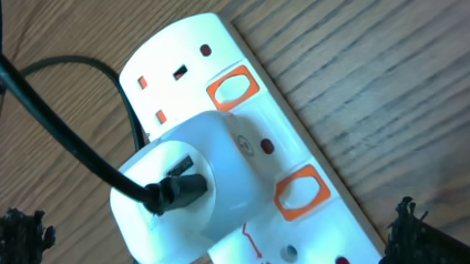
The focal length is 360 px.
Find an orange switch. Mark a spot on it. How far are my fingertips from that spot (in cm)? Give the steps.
Where the fingertips would meet: pixel (216, 232), depth ≈ 9.5 cm
Orange switch: pixel (300, 193), depth ≈ 15.0 cm
Ahead = object depth − fingertip depth = 15.0 − 9.5 = 5.5 cm
Right of the fingertips ≈ 3.5 cm
Down from the fingertips ≈ 0.4 cm
Total distance = √(ahead² + right² + down²) = √(5.5² + 3.5² + 0.4²) = 6.5 cm
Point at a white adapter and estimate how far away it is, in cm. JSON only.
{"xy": [237, 185], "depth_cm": 12.8}
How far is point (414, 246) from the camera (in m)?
0.08
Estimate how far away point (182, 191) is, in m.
0.12
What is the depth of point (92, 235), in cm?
23.8
